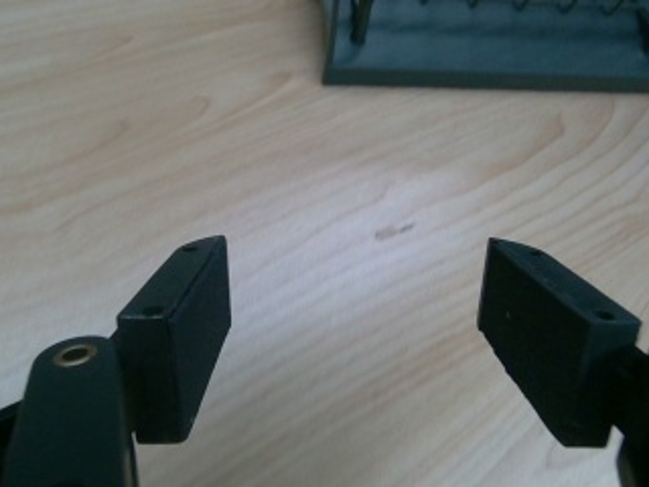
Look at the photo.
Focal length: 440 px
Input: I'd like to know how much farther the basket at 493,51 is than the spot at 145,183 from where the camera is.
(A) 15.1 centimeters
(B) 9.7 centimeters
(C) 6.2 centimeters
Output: C
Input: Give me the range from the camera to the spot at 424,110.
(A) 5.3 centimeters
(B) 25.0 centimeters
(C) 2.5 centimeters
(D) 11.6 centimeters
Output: B
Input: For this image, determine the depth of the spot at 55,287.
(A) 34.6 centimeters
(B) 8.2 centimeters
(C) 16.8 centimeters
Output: C
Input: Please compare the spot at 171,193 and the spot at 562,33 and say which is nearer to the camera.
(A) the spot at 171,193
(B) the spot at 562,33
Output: A
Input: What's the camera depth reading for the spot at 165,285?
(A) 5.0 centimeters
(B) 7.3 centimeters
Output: B
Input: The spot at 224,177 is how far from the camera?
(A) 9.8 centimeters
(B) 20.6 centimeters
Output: B
